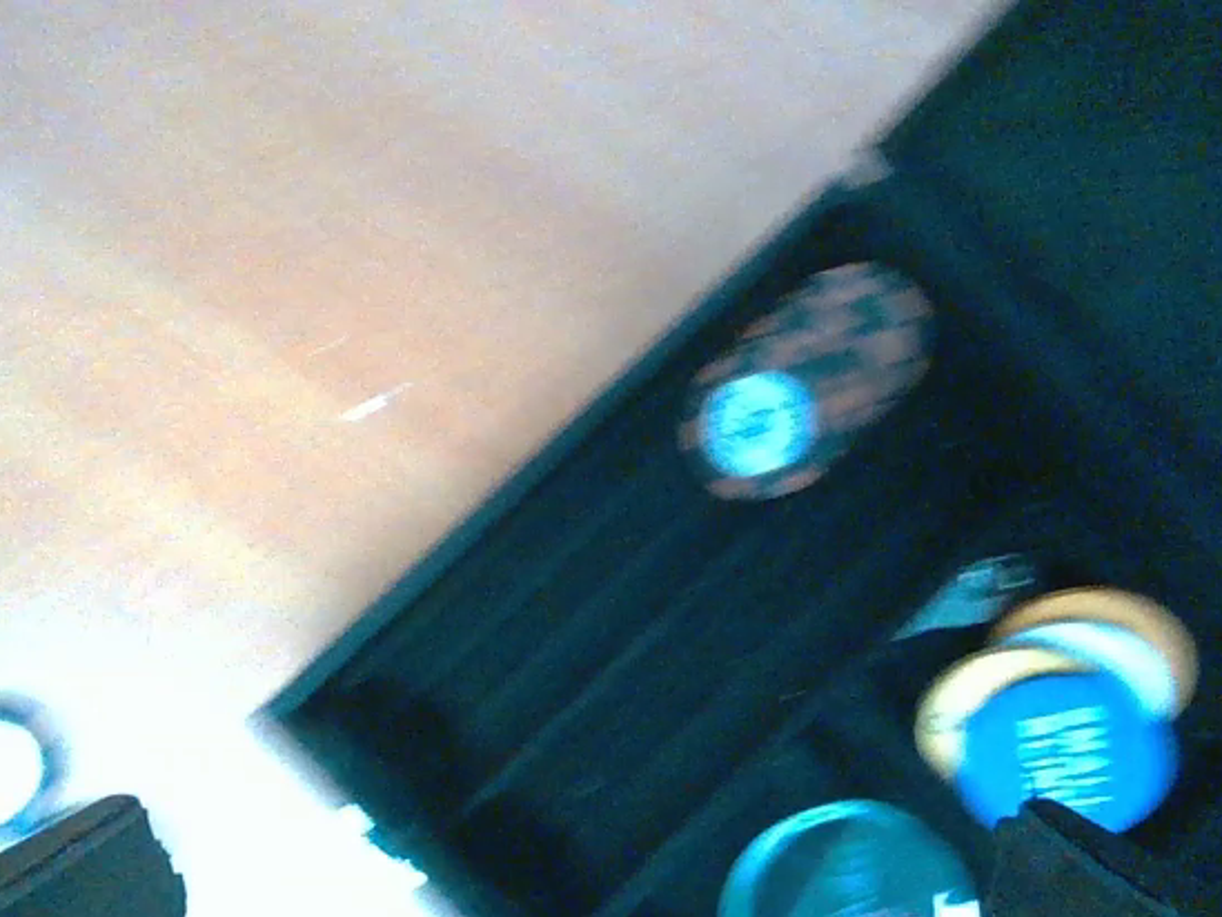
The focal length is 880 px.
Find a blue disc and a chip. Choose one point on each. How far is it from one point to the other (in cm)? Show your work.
Blue disc: at (1071, 740), depth ≈ 23.1 cm
Chip: at (824, 366), depth ≈ 22.0 cm
Offset across the image ≈ 12.0 cm
Depth offset = 23.1 − 22.0 = 1.1 cm
Straight-line distance = √(offset across the image² + depth offset²) = √(12.0² + 1.1²) = 12.1 cm
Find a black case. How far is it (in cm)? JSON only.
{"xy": [633, 668], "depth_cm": 24.0}
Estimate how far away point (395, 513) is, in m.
0.245
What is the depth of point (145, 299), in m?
0.242
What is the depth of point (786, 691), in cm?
24.2
